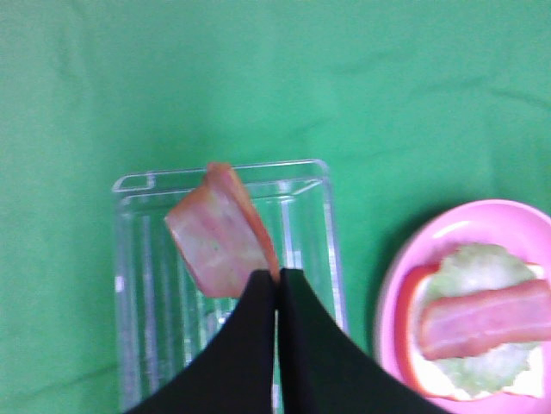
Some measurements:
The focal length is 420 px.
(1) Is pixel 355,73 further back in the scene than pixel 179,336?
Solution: Yep
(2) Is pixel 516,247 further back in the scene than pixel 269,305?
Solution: Yep
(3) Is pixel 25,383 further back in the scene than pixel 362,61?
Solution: Nope
